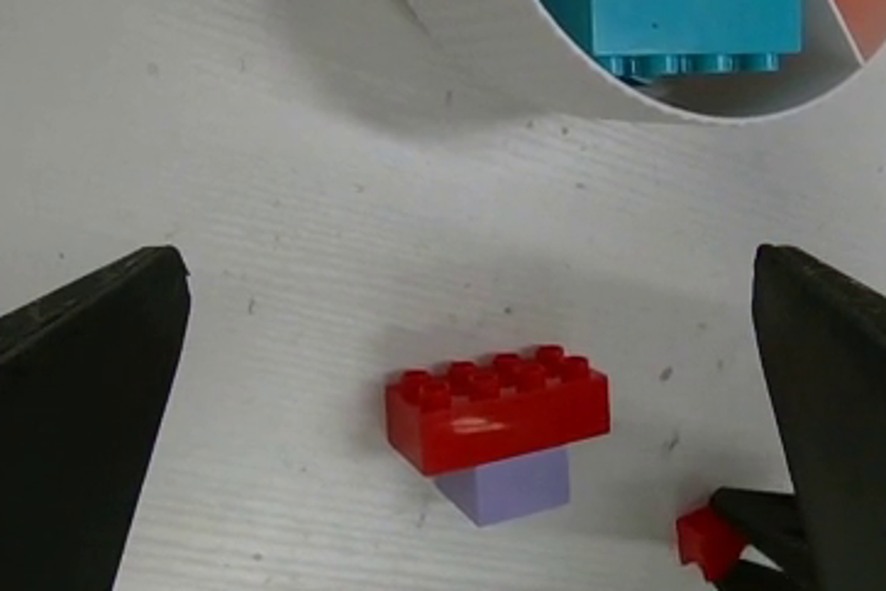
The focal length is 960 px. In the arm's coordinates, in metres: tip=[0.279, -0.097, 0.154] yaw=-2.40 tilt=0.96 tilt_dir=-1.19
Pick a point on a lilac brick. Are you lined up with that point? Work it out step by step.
Lilac brick: pixel (528, 484)
Spot straight below the gripper: (259, 213)
Gap right in the picture ≈ 0.074 m
Gap up in the picture ≈ -0.085 m
Picture right, in the arm's axes = (cos(yaw), sin(yaw)) = (cos(-2.40), sin(-2.40)) = (-0.737, -0.675)
Picture up, in the arm's axes = (-sin(yaw), cos(yaw)) = (0.675, -0.737)
Move = gap right · picture right + gap up · picture up = 0.074 · (-0.737, -0.675) + (-0.085) · (0.675, -0.737) = (-0.112, 0.013) m
Goal = tip + move = (0.279, -0.097) + (-0.112, 0.013) = (0.167, -0.084) m
Length of the move = √((-0.112)² + 0.013²) = 0.113 m
Lined up (within 0.02 m)? 0.113 ≥ 0.02, so no
